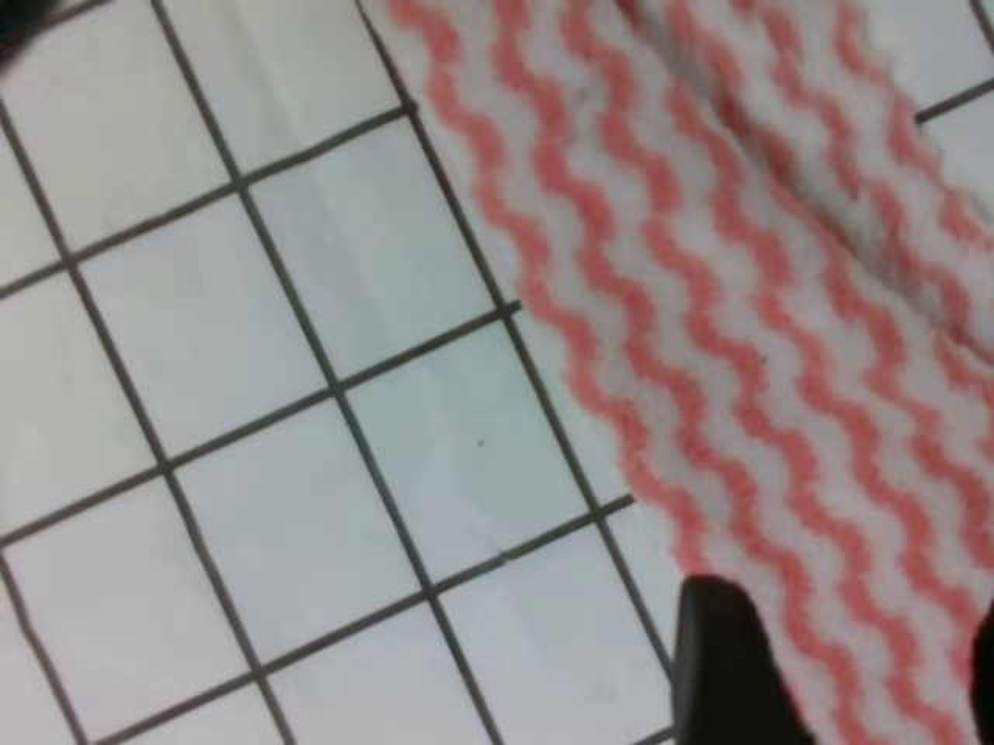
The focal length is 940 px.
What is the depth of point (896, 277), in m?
0.202
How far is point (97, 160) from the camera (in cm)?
20.3
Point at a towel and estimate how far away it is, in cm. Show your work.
Location: (746, 280)
Edge pixels: (600, 415), (980, 208)
Size in pixels = sqrt((980 - 600)^2 + (415 - 208)^2) = 433 px
True size ≈ 9.3 cm
Depth = focal length * true size / size in pixels = 940 * 9.3 / 433 = 20.2 cm
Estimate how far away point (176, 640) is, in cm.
20.1
